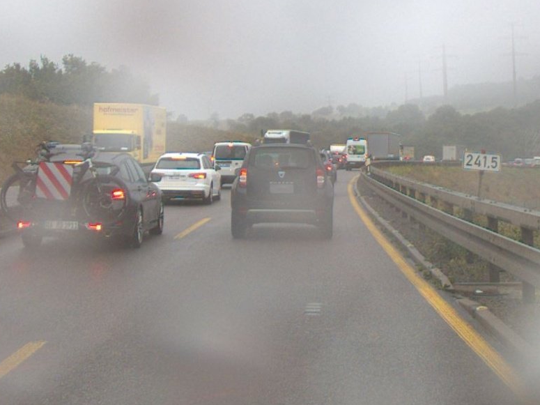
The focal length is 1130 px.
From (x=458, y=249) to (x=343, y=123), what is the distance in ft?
7.65

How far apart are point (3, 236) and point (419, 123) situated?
6.05m

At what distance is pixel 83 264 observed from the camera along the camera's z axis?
15982mm

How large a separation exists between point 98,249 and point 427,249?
15.2 feet

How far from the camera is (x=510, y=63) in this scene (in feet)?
51.6

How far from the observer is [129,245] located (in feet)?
52.9

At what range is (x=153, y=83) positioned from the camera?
16064 millimetres

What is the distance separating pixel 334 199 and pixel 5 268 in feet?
15.4

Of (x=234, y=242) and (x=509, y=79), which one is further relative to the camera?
(x=234, y=242)

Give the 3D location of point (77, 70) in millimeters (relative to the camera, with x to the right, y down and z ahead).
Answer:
(-2723, -1795, 15979)

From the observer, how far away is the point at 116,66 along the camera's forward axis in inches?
637

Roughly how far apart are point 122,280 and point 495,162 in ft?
18.9

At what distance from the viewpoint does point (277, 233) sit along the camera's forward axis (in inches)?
748

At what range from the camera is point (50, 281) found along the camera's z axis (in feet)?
42.8

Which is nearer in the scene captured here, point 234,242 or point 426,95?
point 426,95

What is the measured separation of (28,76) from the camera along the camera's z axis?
15809 millimetres

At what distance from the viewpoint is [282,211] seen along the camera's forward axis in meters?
19.0

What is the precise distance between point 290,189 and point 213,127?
3.12 meters

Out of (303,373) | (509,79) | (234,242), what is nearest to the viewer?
(303,373)

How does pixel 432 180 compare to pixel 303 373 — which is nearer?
pixel 303 373

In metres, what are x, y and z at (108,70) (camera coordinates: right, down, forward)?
(-2.29, -1.79, 16.01)

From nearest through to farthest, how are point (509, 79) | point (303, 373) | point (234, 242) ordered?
point (303, 373), point (509, 79), point (234, 242)

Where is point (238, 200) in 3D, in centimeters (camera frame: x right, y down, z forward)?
(-53, -4, 1911)
